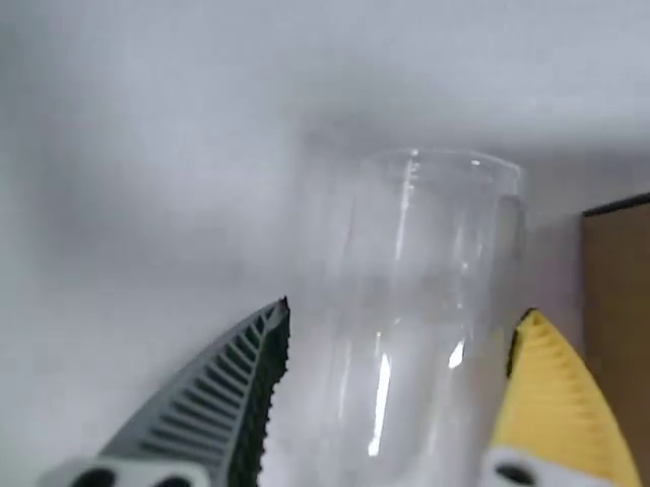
Tell me how far it is between pixel <394, 451> and pixel <351, 285>.
(a) 3.1 cm (b) 4.8 cm

b

please estimate depth for pixel <612, 147>
(a) 13.9 cm (b) 24.9 cm

a

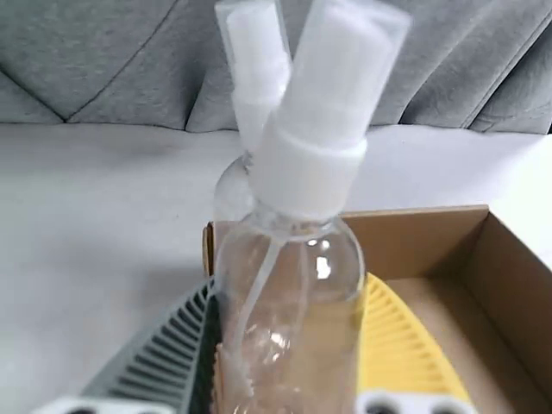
Tell me how far it is between pixel <128, 191> and pixel <495, 249>.
(a) 11.9 cm (b) 23.2 cm

b

please estimate depth for pixel <251, 373>
(a) 4.7 cm (b) 6.7 cm (c) 13.5 cm (d) 9.5 cm

d

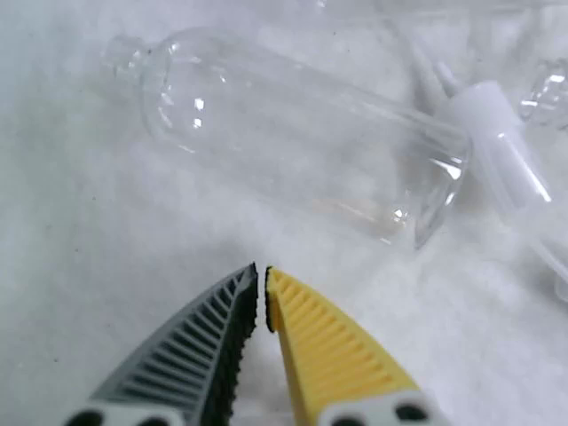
Tell me how far it is between pixel <406, 100> and pixel <410, 197>.
(a) 1.3 cm (b) 3.6 cm (c) 6.0 cm (d) 2.2 cm

b

please estimate depth for pixel <120, 50>
(a) 34.5 cm (b) 15.8 cm (c) 23.3 cm

b

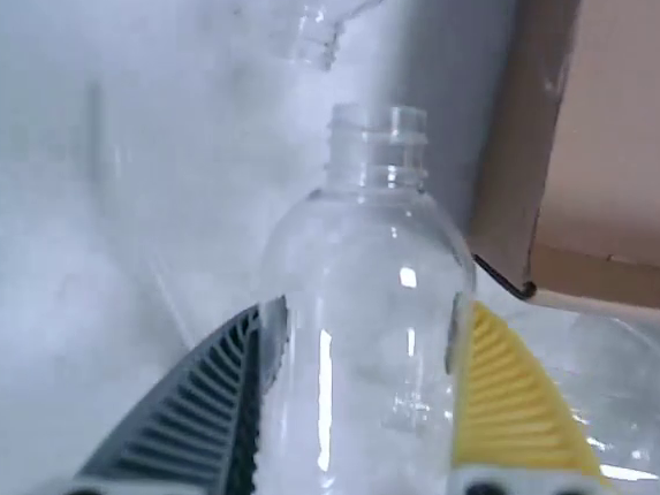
Tell me how far it is between pixel <265, 144> and the cardboard box seen at <619, 132>.
(a) 3.2 cm (b) 6.2 cm (c) 12.2 cm (d) 23.9 cm

c

please estimate depth for the cardboard box seen at <619, 132>
(a) 33.8 cm (b) 17.8 cm

b

